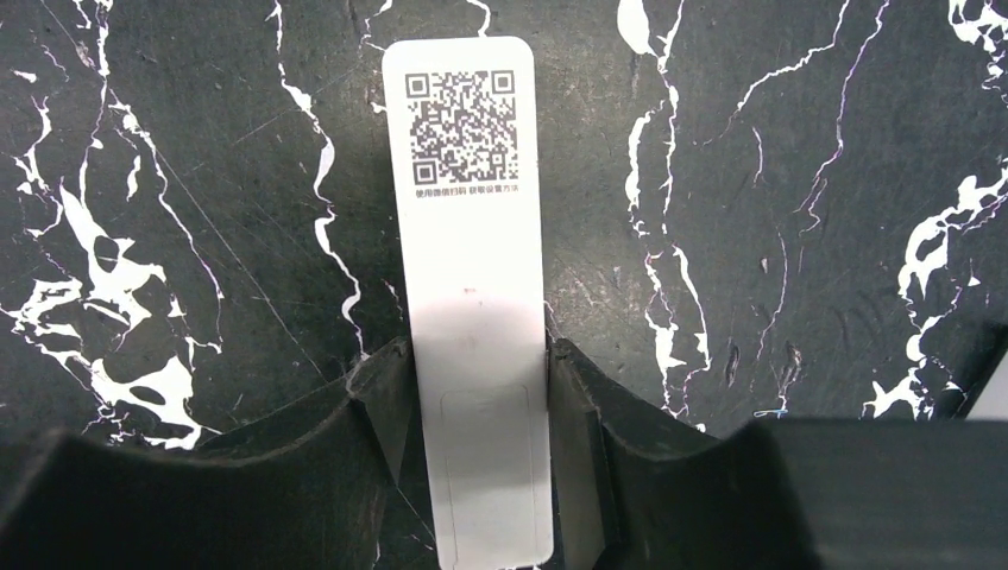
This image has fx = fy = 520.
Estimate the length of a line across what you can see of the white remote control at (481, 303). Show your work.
True size ≈ 3.4 cm
Edges: (409, 307), (542, 300)
Size in the image = √((542 − 409)² + (307 − 300)²) = 133 px
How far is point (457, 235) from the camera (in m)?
0.126
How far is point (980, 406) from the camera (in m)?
0.179
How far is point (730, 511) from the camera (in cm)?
4.2
